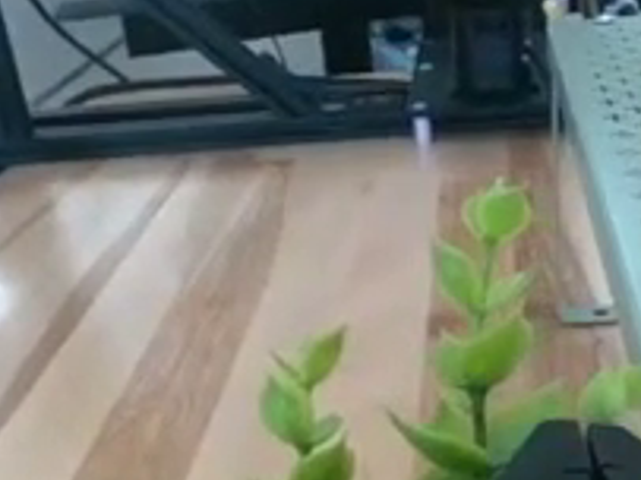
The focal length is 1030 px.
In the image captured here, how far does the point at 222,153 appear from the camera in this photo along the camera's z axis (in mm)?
775

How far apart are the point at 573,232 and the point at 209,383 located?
0.22 m

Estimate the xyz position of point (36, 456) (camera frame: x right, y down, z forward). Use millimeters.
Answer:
(-113, 89, 439)

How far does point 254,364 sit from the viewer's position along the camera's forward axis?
0.48 m

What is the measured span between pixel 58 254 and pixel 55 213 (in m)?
0.07

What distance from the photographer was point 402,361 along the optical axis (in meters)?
0.47

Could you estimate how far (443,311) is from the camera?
19.87 inches

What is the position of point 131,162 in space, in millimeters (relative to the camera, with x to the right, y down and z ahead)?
(-132, -54, 780)

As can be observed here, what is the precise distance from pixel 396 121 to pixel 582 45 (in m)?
0.38

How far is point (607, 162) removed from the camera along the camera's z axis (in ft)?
0.89

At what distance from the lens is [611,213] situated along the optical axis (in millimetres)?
242

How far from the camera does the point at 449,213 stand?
2.009 feet

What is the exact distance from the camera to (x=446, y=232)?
1.930 feet

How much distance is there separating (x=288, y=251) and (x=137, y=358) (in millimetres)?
124

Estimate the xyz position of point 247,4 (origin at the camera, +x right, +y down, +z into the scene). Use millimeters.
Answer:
(-67, -235, 1079)

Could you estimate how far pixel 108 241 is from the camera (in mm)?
646
